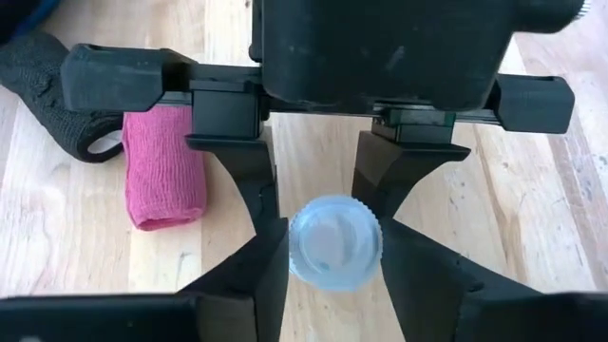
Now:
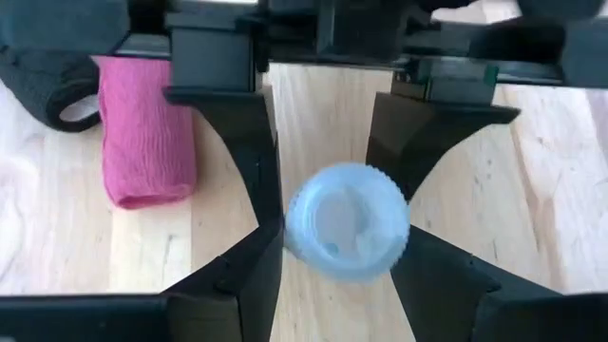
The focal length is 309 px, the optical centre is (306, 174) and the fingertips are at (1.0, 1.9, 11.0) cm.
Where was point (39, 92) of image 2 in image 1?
[71, 129]
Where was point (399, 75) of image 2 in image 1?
[376, 119]
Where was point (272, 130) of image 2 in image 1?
[272, 166]
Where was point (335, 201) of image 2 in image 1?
[324, 227]
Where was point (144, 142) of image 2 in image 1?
[163, 172]
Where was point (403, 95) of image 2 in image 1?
[380, 135]
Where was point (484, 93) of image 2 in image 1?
[444, 135]
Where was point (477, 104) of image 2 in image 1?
[437, 145]
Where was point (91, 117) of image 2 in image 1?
[113, 149]
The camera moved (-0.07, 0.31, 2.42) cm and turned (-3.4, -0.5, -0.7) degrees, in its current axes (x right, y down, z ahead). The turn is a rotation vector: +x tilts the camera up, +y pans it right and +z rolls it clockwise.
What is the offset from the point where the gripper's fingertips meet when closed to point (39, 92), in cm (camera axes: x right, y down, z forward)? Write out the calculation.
Match in image 1: (71, 129)
Lens distortion: small
Without the rotation = (71, 129) rotated by (3.4, 0.5, 0.7) degrees = (73, 108)
Shift in x = 73 − 39 = 34 px
Pixels from centre = 73 − 306 = -233 px
Depth = (focal length × move right − pixels from centre × move ahead) / shift = (309 × (-0.07) − (-233) × 2.42) / 34 = (-21.63 − (-563.86)) / 34 = 542.23 / 34 = 15.9 cm
Right of the camera ≈ -14.0 cm
Down from the camera ≈ -4.3 cm
Offset = (right, down, depth) − fingertips = (-14.0, -4.3, 15.9) − (1.0, 1.9, 11.0) = (-15.0, -6.2, 4.9) cm
Between the fingers? no
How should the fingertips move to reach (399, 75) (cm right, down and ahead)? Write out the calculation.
Match in image 1: (376, 119)
Lens distortion: small
Without the rotation = (376, 119) rotated by (3.4, 0.5, 0.7) degrees = (381, 101)
Shift in y = 101 − 75 = 26 px
Pixels from centre = 101 − 174 = -73 px
Depth = (focal length × move down − pixels from centre × move ahead) / shift = (309 × 0.31 − (-73) × 2.42) / 26 = (95.79 − (-176.66)) / 26 = 272.45 / 26 = 10.5 cm
Right of the camera = (x − centre x) × depth / focal length = (399 − 306) × 10.5 / 309 = 3.2 cm
Down from the camera = (y − centre y) × depth / focal length = (75 − 174) × 10.5 / 309 = -3.4 cm
Offset = (right, down, depth) − fingertips = (3.2, -3.4, 10.5) − (1.0, 1.9, 11.0) = (2.2, -5.3, -0.5) cm
Between the fingers? no
